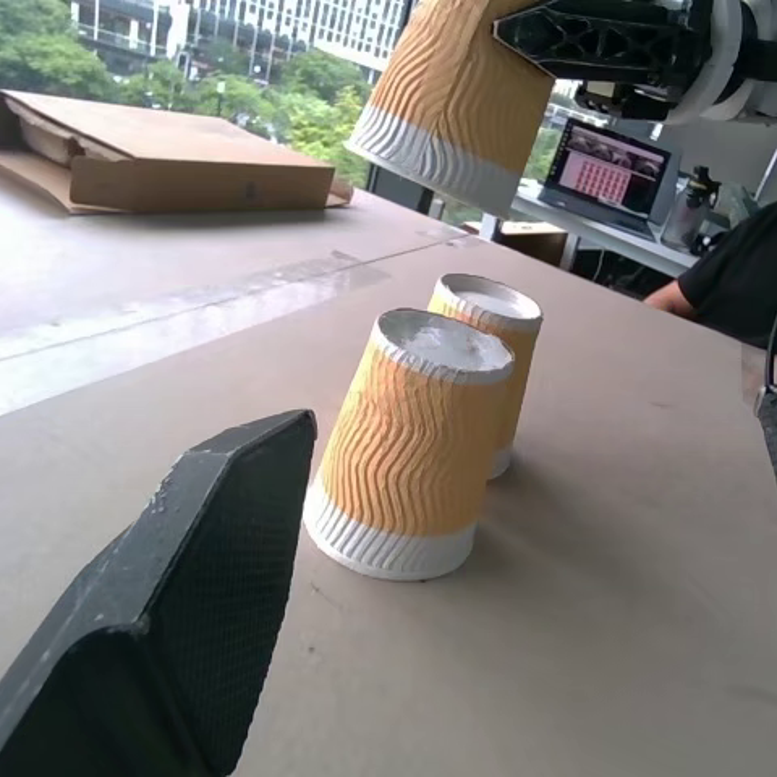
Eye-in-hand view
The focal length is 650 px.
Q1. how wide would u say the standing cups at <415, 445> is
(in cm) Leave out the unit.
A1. 5.9

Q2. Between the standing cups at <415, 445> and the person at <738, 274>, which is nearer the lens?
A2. standing cups

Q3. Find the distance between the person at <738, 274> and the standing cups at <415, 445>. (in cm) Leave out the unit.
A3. 93.2

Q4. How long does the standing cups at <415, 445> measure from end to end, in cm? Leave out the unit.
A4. 10.1

